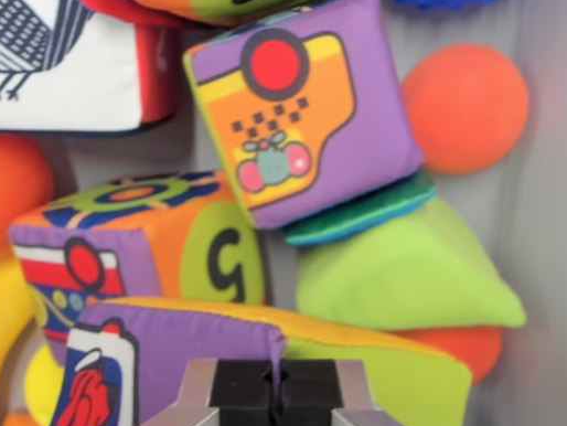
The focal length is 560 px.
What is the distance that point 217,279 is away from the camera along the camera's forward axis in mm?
255

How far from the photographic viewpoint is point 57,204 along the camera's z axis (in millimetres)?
256

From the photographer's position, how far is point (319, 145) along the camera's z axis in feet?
0.72

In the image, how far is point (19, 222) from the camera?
0.24 metres

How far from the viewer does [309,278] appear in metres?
0.26

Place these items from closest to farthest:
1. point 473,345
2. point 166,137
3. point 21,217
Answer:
point 21,217 → point 473,345 → point 166,137

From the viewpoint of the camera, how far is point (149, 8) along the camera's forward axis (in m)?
0.21

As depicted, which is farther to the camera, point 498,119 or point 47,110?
point 498,119

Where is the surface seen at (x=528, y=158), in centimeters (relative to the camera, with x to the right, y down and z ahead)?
(11.7, -2.6, 27.0)

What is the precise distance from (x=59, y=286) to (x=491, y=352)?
0.690 ft

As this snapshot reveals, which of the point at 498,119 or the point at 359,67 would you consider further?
the point at 498,119

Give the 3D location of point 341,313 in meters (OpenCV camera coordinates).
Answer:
(0.026, 0.046, 0.252)

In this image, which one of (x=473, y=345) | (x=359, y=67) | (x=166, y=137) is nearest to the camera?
(x=359, y=67)

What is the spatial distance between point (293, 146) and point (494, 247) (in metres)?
0.14

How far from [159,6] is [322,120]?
7.2 centimetres

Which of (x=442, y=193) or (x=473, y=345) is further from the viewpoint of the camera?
(x=442, y=193)

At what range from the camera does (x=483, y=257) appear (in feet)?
0.81

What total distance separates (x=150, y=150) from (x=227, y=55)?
4.23 inches

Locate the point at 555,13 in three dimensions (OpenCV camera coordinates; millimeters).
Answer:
(118, -86, 248)

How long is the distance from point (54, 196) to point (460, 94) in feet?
0.71

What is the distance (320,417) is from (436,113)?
0.581 ft

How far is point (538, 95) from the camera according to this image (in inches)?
10.24

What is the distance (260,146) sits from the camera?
0.724 feet
